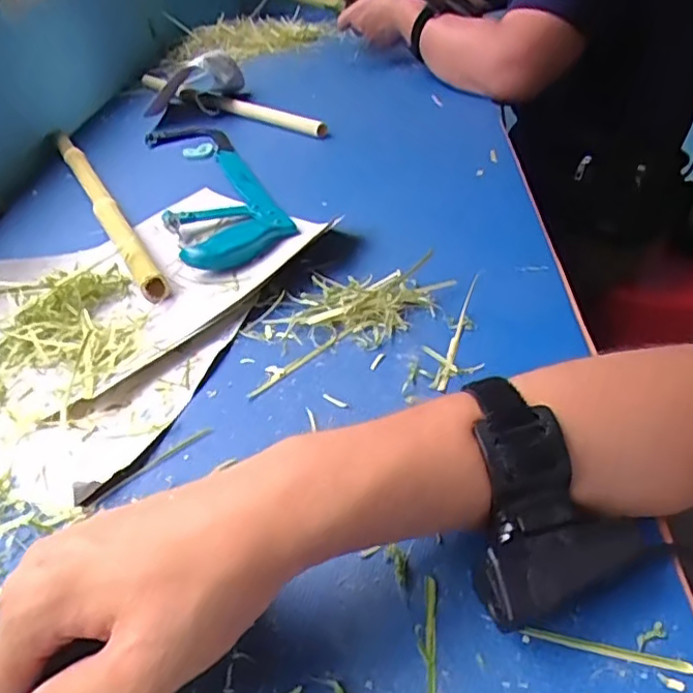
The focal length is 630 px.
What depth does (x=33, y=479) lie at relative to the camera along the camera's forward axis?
1.262 feet

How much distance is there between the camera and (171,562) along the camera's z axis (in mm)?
226

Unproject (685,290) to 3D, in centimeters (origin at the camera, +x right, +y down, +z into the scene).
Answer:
(57.5, -9.5, 105.4)

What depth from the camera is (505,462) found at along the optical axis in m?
0.26

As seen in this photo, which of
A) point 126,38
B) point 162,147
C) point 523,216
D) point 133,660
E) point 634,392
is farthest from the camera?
point 126,38

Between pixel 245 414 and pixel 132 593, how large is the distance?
0.20 meters

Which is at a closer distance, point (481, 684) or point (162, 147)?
point (481, 684)

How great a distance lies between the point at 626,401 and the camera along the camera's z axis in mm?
289

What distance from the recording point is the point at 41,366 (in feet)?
1.55

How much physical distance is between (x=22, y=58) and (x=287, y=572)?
836 millimetres

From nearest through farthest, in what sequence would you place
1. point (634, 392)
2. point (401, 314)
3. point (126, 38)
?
point (634, 392) < point (401, 314) < point (126, 38)

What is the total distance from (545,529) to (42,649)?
7.78 inches

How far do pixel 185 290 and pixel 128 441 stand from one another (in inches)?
6.86

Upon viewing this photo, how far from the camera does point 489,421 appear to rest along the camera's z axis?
27.0cm

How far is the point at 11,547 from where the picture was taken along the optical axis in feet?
1.15

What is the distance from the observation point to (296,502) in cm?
24.1

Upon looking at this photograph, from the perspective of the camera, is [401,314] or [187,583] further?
[401,314]

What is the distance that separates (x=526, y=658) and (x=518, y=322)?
24.5cm

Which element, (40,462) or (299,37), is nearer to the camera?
(40,462)

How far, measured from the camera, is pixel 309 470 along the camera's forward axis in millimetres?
251

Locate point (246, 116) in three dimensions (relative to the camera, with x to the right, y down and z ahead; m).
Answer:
(-0.132, -0.306, 0.857)

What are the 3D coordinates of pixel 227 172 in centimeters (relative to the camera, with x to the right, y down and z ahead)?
(-13.4, -19.5, 72.1)
